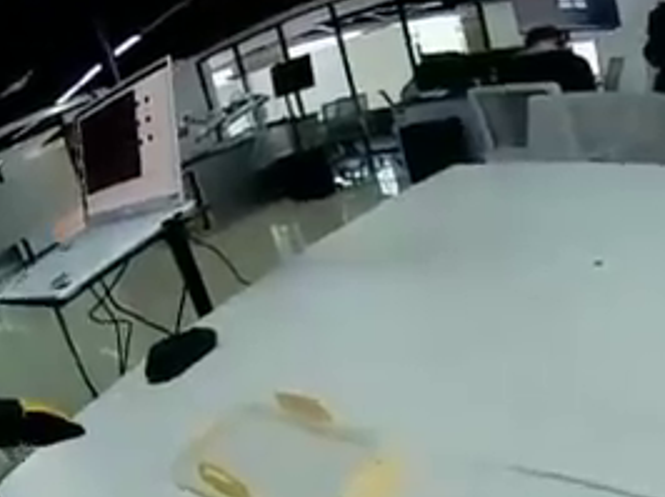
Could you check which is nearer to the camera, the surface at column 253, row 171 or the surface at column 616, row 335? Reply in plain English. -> The surface at column 616, row 335 sits closer.
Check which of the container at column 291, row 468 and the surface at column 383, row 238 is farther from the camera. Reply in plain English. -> It's the surface at column 383, row 238.
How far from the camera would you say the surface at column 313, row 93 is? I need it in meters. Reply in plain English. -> The surface at column 313, row 93 sits about 6.21 meters away.
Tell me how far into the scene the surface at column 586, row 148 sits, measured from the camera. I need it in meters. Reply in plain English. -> Approximately 1.20 meters.
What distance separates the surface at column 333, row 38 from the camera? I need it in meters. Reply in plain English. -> Roughly 6.08 meters.
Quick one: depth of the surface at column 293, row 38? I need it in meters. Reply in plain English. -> 6.21 meters.
